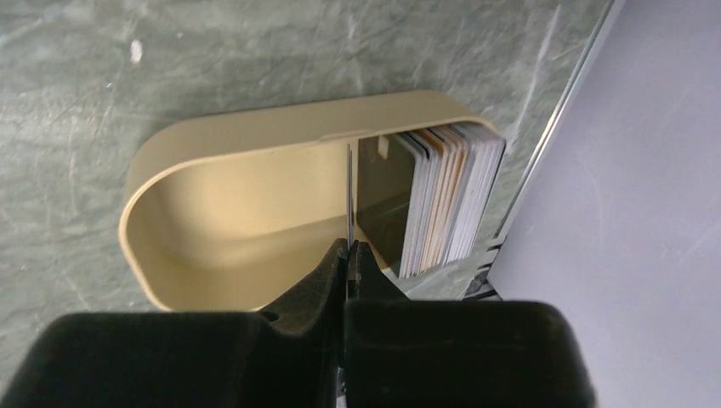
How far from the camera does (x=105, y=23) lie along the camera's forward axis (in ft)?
0.442

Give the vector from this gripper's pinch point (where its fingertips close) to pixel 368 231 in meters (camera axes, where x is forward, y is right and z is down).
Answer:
(0.084, 0.007, 0.000)

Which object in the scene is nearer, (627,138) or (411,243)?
(411,243)

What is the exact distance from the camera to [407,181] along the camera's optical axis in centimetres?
17.9

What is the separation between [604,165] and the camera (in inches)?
12.08

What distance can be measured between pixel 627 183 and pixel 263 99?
11.23 inches

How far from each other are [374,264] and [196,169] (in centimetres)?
11.6

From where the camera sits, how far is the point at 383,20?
0.582ft

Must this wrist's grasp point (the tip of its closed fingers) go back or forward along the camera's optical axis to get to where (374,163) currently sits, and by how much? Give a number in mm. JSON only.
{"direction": "forward", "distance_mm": 56}

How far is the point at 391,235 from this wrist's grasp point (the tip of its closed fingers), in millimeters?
61

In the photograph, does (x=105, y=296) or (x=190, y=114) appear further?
(x=105, y=296)

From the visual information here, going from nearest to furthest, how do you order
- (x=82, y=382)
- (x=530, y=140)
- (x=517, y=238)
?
(x=82, y=382) → (x=530, y=140) → (x=517, y=238)

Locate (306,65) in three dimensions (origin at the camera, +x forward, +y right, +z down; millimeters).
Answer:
(176, -29, -65)

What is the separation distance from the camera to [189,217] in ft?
0.648

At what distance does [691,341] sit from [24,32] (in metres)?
0.415

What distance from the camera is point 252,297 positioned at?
0.704ft

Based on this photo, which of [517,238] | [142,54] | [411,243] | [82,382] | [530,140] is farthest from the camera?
[517,238]

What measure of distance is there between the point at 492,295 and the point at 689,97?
0.283 meters

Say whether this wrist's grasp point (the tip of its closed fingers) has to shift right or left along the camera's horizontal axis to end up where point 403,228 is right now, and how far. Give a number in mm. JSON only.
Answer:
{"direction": "right", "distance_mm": 25}

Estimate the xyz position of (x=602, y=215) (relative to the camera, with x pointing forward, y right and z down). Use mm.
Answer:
(315, 202, 11)

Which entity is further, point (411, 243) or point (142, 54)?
point (411, 243)

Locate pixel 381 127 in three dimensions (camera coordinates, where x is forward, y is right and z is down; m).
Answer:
(0.167, 0.006, -0.034)

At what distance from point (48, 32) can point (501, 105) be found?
0.233m

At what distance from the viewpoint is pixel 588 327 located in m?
0.344

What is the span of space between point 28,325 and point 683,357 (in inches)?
16.95

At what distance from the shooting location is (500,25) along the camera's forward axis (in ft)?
0.676

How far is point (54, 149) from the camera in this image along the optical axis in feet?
0.503
